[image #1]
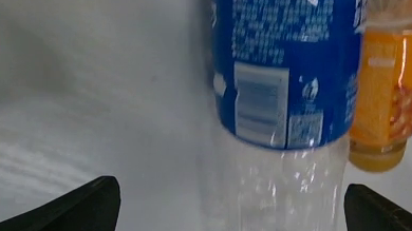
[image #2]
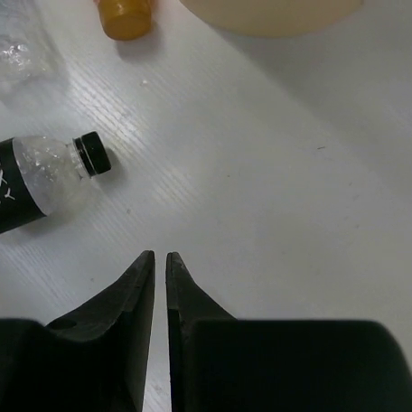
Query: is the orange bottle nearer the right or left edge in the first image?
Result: Right.
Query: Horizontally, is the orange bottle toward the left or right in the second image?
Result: Left.
